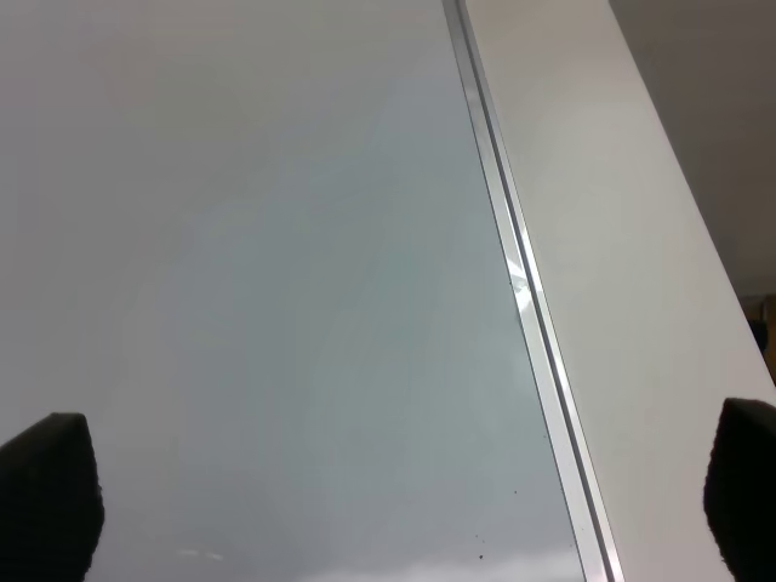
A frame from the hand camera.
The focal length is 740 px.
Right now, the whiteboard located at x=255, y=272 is 337 millimetres from the gripper tips.
